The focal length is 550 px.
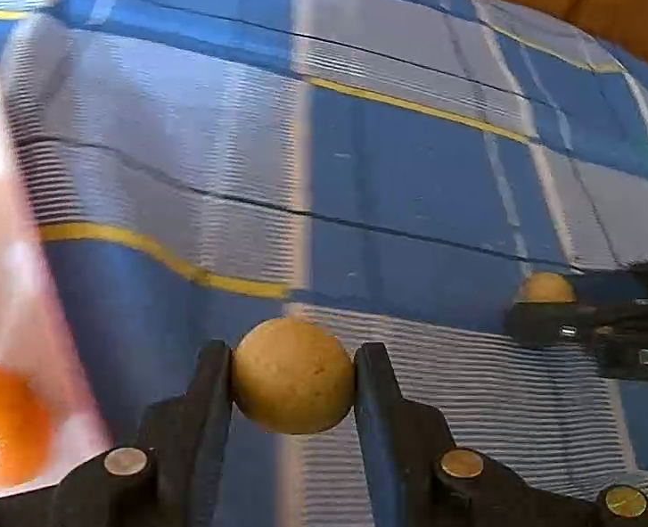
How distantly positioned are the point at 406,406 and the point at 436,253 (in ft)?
0.615

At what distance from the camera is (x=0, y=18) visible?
0.272 m

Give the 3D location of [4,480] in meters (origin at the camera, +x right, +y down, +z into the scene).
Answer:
(-0.094, 0.068, 0.135)

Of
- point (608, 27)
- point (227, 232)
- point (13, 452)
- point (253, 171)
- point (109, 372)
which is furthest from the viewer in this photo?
point (608, 27)

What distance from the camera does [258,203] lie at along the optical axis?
0.260 meters

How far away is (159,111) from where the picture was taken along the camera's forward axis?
0.892 feet

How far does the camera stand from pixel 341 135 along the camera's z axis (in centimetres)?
30.9

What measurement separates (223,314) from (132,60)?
0.166 m

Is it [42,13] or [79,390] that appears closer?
[79,390]

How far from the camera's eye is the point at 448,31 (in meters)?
0.424

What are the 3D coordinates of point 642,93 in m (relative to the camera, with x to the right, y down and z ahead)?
(0.325, -0.163, 0.467)

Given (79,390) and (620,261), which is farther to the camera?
(620,261)

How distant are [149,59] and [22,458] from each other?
0.234 meters

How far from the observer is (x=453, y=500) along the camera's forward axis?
7.7 centimetres

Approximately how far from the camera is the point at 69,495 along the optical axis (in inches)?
2.74

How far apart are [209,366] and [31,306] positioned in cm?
12.0

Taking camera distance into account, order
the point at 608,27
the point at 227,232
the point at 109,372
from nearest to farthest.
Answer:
the point at 109,372 → the point at 227,232 → the point at 608,27

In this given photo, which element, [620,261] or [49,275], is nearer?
[49,275]

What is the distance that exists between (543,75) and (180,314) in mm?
386

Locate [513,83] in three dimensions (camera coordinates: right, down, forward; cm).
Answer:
(15.5, -14.2, 40.7)

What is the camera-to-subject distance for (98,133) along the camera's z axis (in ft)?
0.789

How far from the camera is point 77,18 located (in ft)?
0.952

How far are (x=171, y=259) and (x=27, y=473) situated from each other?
0.108 meters
